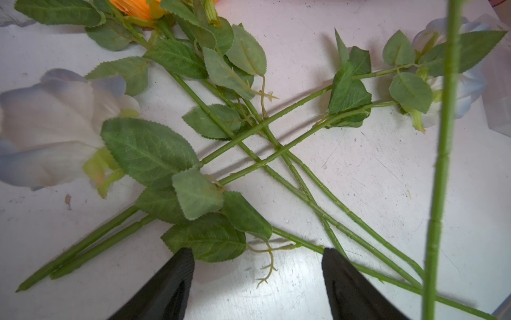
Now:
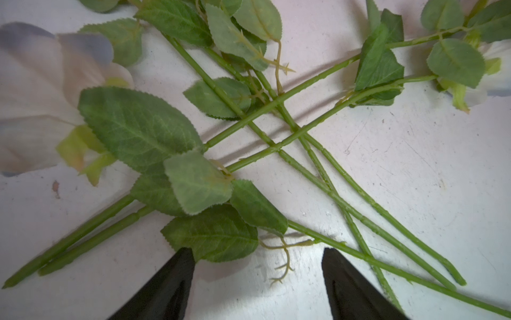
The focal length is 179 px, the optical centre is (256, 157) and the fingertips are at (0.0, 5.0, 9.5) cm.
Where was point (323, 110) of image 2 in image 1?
[303, 131]
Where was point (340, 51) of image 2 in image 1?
[317, 80]
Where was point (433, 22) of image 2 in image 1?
[392, 58]
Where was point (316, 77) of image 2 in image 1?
[296, 104]
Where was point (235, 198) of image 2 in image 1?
[226, 207]
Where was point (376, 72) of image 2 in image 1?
[346, 99]
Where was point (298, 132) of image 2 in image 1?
[281, 150]
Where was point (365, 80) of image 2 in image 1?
[337, 106]
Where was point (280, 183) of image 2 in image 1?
[266, 194]
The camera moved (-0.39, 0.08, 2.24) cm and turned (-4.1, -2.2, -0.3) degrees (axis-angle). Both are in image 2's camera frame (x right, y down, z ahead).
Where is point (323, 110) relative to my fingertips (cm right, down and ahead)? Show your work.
Same point in image 1: (303, 131)
Lens distortion: small
Corrected for the turn = (303, 131) rotated by (4.1, 2.2, 0.3) degrees = (311, 118)
Parallax in x = 311 − 323 = -12 px
Pixels from centre = 311 − 256 = 55 px
Depth = (focal length × move right − pixels from centre × move ahead) / parallax = (179 × (-0.39) − 55 × 2.24) / (-12) = (-69.81 − 123.2) / (-12) = -193.01 / (-12) = 16.1 cm
Right of the camera ≈ 6.1 cm
Down from the camera ≈ -4.0 cm
From the fingertips = (right, down, depth) − fingertips = (6.1, -4.0, 16.1) − (0.0, 5.0, 9.5) = (6.1, -9.0, 6.6) cm
Between the fingers? no
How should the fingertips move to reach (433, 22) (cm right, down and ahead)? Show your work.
Same point in image 1: (392, 58)
Lens distortion: small
Corrected for the turn = (392, 58) rotated by (4.1, 2.2, 0.3) degrees = (410, 38)
Parallax in x = 410 − 433 = -23 px
Pixels from centre = 410 − 256 = 154 px
Depth = (focal length × move right − pixels from centre × move ahead) / parallax = (179 × (-0.39) − 154 × 2.24) / (-23) = (-69.81 − 344.96) / (-23) = -414.77 / (-23) = 18.0 cm
Right of the camera ≈ 17.9 cm
Down from the camera ≈ -12.8 cm
From the fingertips = (right, down, depth) − fingertips = (17.9, -12.8, 18.0) − (0.0, 5.0, 9.5) = (17.9, -17.8, 8.5) cm
Between the fingers? no
